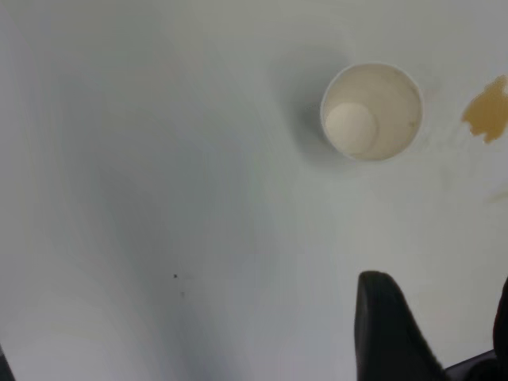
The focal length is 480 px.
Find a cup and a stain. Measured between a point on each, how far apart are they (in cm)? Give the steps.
Cup: at (371, 113), depth ≈ 54.1 cm
Stain: at (486, 113), depth ≈ 53.9 cm
Offset across the image ≈ 12.5 cm
Depth offset = 54.1 - 53.9 = 0.2 cm
Straight-line distance = √(offset across the image² + depth offset²) = √(12.5² + 0.2²) = 12.5 cm
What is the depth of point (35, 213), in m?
0.551
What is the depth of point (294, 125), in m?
0.544
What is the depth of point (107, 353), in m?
0.550
